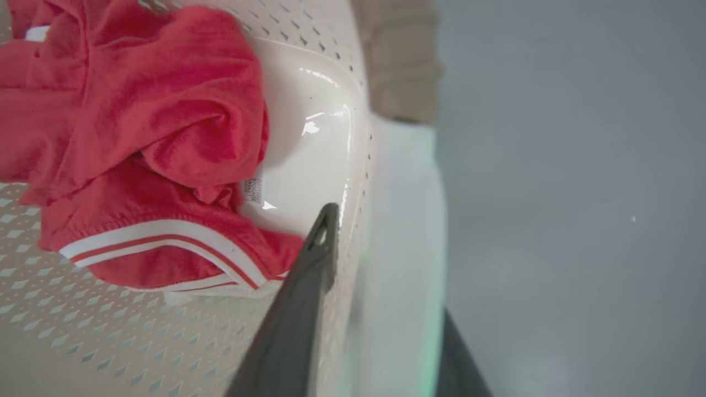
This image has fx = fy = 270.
Q: Find the depth of pixel (311, 195). I need it in centimetres. Reply in plain English.
A: The depth of pixel (311, 195) is 21.6 cm.
Q: Find the depth of pixel (223, 46). I need it in centimetres. Reply in plain English.
A: The depth of pixel (223, 46) is 16.5 cm.
Q: Find the depth of pixel (549, 358). I need it in centimetres. Reply in plain English.
A: The depth of pixel (549, 358) is 22.4 cm.
